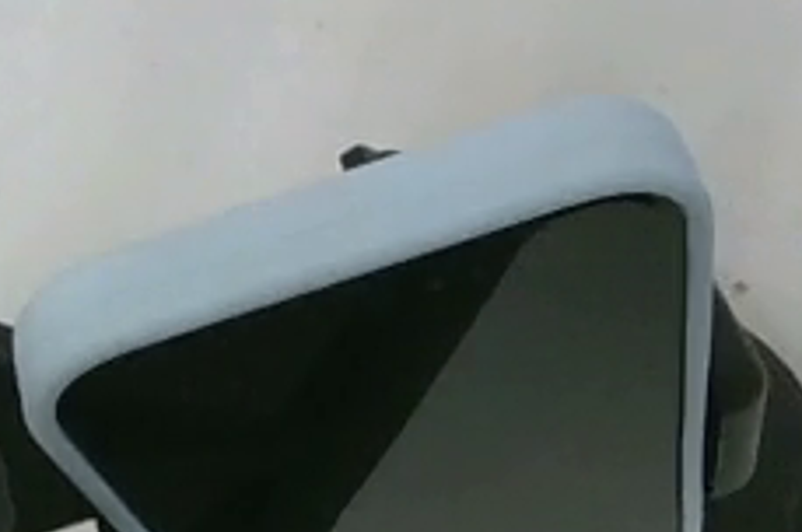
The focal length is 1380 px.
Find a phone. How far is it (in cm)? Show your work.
Location: (379, 407)
Opposite edges: (111, 528), (710, 344)
Span in the image = sqrt((710 - 111)**2 + (528 - 344)**2) = 627 px
Actual span ~ 8.4 cm
Distance from the camera = focal length * actual span / span in the image = 1380 * 8.4 / 627 = 18.5 cm
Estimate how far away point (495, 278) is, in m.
0.160
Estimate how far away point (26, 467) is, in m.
0.210
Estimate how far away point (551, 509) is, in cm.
20.7
